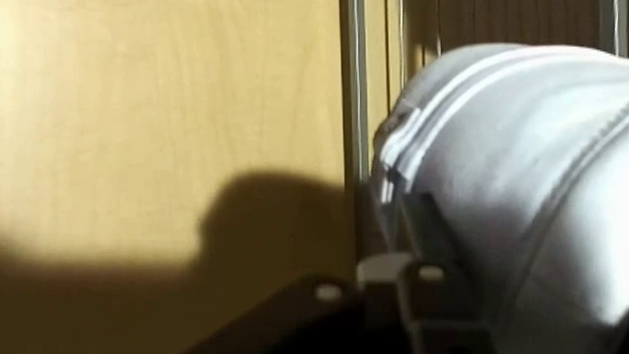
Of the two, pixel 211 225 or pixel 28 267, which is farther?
pixel 211 225

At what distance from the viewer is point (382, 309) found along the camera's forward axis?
4.90 inches

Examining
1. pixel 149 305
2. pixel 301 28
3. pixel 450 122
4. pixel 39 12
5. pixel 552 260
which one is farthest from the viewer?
pixel 301 28

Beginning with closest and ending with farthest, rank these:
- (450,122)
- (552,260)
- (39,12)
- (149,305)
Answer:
(552,260) → (450,122) → (39,12) → (149,305)

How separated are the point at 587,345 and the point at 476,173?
53 mm

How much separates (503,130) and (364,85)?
35.0 cm

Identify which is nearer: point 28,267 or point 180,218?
point 28,267

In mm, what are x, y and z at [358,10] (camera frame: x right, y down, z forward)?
(30, -114, 491)

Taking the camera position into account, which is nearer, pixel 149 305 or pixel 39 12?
pixel 39 12

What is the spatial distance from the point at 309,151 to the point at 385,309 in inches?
14.40

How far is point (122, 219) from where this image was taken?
429 millimetres

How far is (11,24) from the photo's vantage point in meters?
0.40

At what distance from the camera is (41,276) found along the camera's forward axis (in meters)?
0.41

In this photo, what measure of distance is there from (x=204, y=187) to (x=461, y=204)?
0.32 m

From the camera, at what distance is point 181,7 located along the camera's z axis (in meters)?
0.44

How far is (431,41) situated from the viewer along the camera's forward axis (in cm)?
53.4

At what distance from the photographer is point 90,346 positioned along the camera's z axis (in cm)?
42.4

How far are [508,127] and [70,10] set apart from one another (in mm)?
324

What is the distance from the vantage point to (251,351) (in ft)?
0.34

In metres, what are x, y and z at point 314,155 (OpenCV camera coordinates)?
(0.000, -0.015, 0.491)

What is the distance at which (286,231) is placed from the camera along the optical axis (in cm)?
48.3

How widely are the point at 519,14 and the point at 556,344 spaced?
0.50 m

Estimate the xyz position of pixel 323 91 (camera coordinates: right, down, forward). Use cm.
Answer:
(0.6, -5.8, 49.2)
